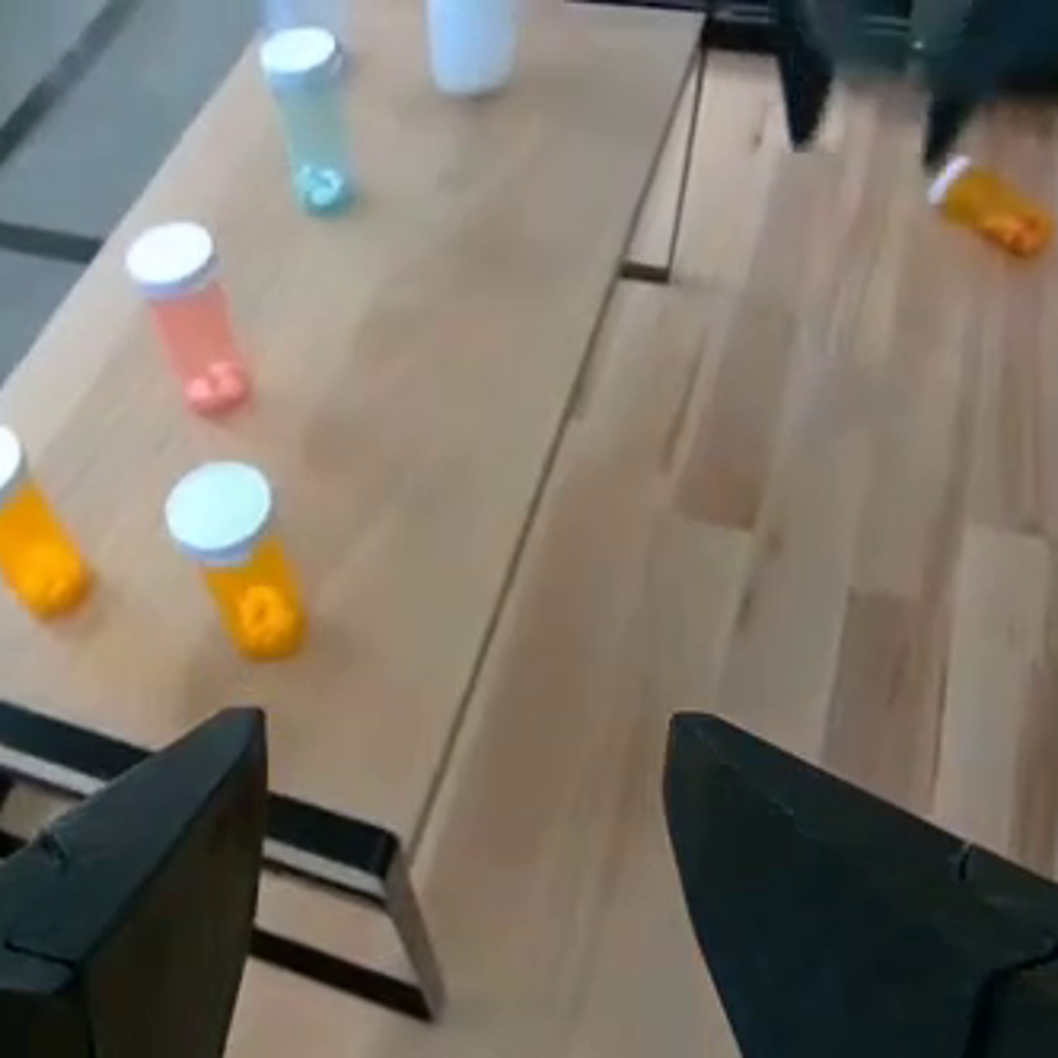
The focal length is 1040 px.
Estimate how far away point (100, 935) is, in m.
0.061
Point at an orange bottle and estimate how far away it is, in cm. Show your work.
Location: (976, 202)
Edges: (939, 177), (1049, 240)
Span in the image = √((1049 - 939)² + (240 - 177)²) = 127 px
Actual span ≈ 6.6 cm
Distance = focal length × actual span / span in the image = 1040 × 6.6 / 127 = 54.0 cm
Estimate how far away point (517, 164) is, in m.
0.407
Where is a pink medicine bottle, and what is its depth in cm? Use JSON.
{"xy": [170, 259], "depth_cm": 30.5}
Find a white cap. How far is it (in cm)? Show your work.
Location: (218, 505)
Edges: (167, 514), (269, 514)
Span in the image = 269 - 167 = 102 px
Actual span ≈ 2.6 cm
Distance = focal length × actual span / span in the image = 1040 × 2.6 / 102 = 26.5 cm
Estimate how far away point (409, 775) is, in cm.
27.7
